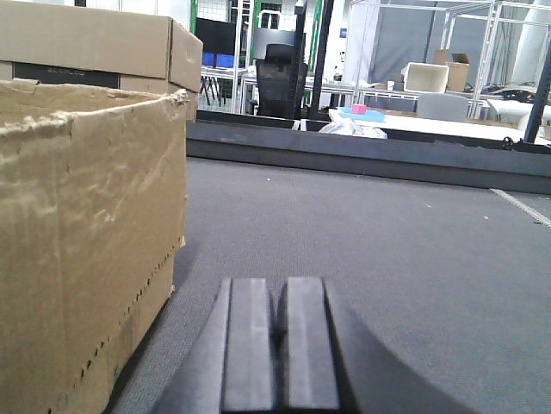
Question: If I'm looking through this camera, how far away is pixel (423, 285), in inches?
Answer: 19.9 inches, roughly.

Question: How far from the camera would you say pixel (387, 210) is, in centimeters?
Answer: I'd say 75.0 centimeters.

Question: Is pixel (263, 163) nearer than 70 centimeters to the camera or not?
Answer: no

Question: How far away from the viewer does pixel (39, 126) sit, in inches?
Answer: Close to 6.8 inches.

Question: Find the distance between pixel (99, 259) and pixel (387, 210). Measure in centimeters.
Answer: roughly 59.2 centimeters

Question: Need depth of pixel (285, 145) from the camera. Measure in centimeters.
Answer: I'd say 100.4 centimeters.

